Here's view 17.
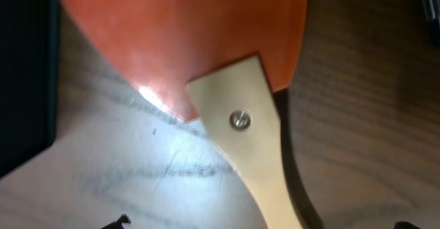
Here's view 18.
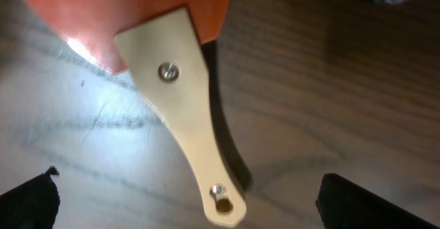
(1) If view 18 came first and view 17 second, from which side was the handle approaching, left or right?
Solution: left
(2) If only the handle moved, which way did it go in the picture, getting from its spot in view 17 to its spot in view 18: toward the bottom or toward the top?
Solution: toward the top
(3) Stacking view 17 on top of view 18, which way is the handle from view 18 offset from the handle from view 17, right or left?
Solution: left
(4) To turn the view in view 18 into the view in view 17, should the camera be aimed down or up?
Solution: up
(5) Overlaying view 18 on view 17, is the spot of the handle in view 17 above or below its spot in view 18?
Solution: below
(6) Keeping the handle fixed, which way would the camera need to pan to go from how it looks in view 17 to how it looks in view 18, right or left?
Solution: right
